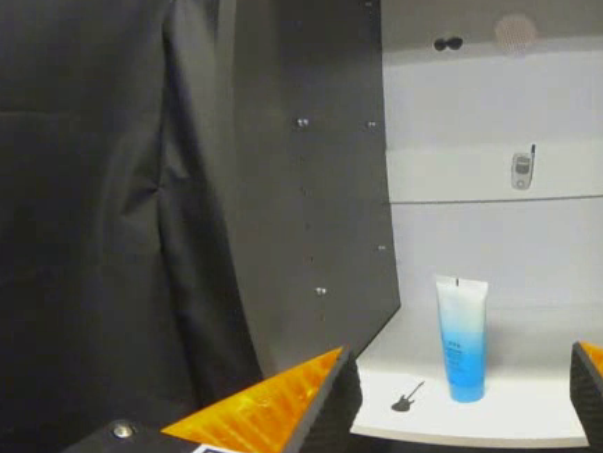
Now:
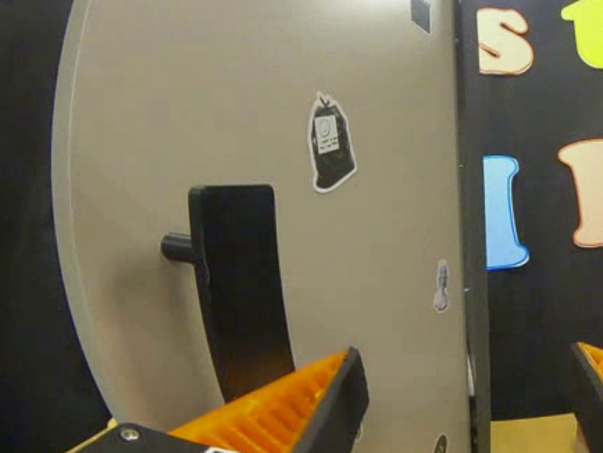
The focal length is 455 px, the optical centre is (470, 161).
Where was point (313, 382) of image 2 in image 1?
on the gripper
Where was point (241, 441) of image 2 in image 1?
on the gripper
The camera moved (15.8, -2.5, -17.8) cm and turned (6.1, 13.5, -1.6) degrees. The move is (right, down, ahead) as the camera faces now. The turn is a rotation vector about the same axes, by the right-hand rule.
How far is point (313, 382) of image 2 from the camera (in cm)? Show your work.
Match in image 1: it moves with the camera, so can't triangulate
Depth ≈ 11.7 cm
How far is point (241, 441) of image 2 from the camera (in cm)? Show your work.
Match in image 1: it moves with the camera, so can't triangulate
Depth ≈ 7.8 cm
